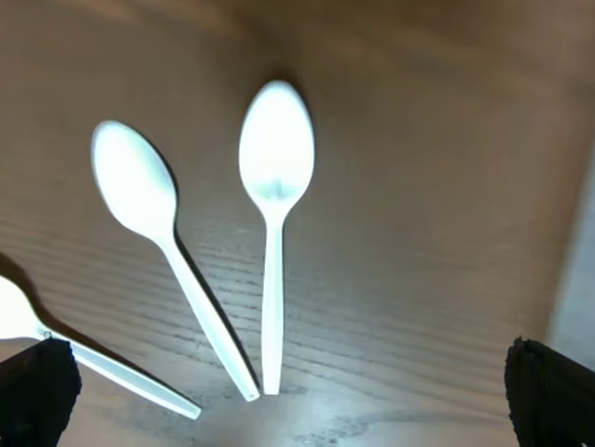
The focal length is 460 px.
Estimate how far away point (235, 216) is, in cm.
24.6
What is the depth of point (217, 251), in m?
0.249
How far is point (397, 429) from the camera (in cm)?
26.2
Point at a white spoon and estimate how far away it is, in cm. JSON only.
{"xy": [276, 132], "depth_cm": 23.1}
